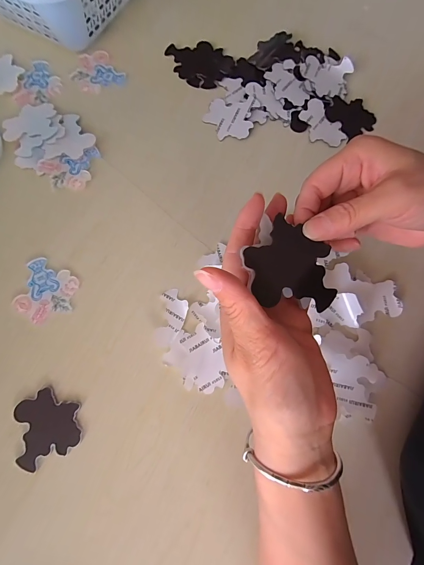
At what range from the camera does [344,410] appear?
0.860 feet

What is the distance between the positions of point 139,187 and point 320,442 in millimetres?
296

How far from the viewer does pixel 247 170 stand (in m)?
0.33

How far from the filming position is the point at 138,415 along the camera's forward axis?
26.4cm

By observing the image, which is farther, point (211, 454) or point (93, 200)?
point (93, 200)

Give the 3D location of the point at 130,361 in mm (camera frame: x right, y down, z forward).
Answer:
(-80, 77, 275)

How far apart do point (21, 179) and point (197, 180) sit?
202mm

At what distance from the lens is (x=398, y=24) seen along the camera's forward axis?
4.060ft

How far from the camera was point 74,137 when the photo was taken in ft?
1.08

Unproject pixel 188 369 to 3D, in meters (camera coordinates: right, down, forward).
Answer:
(-0.023, 0.085, 0.275)

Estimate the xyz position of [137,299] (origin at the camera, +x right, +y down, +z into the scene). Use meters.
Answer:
(-0.077, 0.018, 0.293)

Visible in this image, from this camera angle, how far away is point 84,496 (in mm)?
252

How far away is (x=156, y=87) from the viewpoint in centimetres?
35.8

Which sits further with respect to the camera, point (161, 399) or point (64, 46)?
point (64, 46)

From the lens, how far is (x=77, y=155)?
0.32 meters

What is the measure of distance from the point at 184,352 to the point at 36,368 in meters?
0.15

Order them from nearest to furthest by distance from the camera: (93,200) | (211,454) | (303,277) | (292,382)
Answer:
1. (292,382)
2. (303,277)
3. (211,454)
4. (93,200)

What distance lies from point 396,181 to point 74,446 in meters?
0.33

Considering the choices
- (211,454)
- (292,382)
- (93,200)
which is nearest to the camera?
(292,382)

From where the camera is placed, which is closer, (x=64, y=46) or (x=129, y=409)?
(x=129, y=409)

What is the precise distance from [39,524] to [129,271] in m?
0.24

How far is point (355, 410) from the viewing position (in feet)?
0.86

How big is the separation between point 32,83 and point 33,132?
8.7cm
